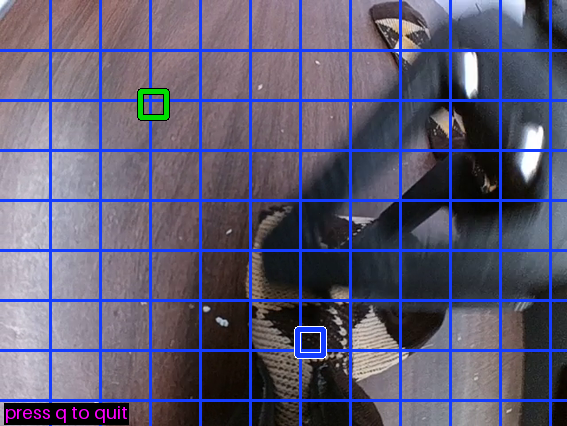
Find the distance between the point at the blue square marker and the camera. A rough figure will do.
About 79mm
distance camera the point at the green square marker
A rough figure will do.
About 103mm
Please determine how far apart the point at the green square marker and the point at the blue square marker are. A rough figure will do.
About 100mm
